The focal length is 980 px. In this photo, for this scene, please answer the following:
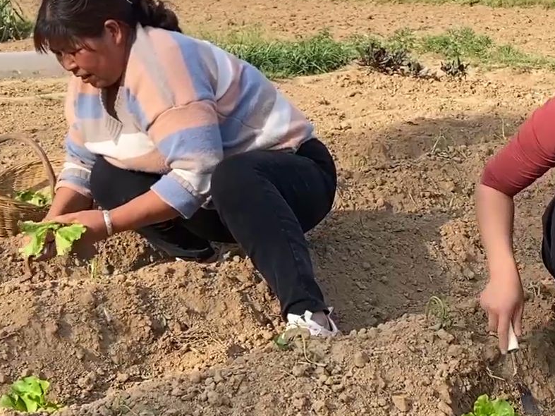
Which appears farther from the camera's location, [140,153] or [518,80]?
[518,80]

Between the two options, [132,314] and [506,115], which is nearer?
[132,314]

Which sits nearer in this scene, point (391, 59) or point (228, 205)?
point (228, 205)

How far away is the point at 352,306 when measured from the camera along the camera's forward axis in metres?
3.82

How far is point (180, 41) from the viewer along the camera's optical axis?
10.8 ft

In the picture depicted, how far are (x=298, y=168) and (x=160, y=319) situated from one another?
2.41ft

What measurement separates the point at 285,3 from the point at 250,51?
902cm

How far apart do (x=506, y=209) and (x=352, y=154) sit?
2.79 m

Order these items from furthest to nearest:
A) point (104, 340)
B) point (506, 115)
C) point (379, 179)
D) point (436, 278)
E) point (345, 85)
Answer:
point (345, 85), point (506, 115), point (379, 179), point (436, 278), point (104, 340)

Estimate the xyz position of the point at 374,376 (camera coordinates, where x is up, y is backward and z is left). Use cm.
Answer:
(-50, -288, -29)

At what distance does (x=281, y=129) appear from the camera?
3.53m

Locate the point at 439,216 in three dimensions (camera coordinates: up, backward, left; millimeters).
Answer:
(-42, -4657, -779)

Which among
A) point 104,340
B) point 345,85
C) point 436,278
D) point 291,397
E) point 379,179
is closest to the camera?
point 291,397

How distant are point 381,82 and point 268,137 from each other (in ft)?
16.5

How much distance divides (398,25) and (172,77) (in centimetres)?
1133

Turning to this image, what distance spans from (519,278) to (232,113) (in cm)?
124

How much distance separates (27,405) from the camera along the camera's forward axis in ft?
9.83

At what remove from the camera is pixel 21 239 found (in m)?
3.99

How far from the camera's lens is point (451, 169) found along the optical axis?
528cm

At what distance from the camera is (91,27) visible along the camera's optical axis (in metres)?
3.12

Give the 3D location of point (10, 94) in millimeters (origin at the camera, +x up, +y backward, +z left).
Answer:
(905, -8033, 2125)

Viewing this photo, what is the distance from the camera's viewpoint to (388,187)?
4.91 metres

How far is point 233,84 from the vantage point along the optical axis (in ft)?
11.2
